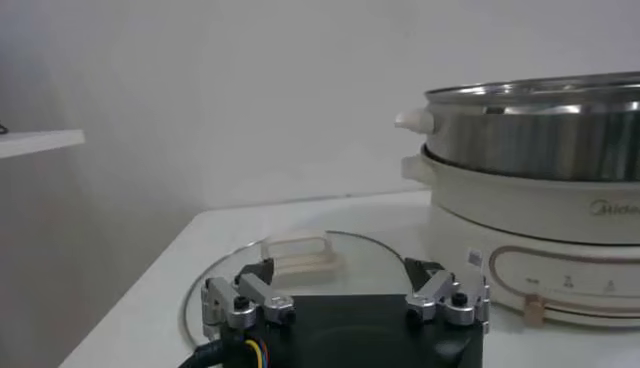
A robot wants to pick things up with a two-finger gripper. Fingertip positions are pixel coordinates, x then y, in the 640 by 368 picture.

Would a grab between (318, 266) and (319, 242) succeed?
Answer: Yes

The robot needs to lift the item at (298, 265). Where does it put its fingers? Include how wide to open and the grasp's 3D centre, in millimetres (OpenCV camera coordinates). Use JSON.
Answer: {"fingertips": [[273, 269], [292, 246]], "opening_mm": 59, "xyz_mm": [-51, 91, 426]}

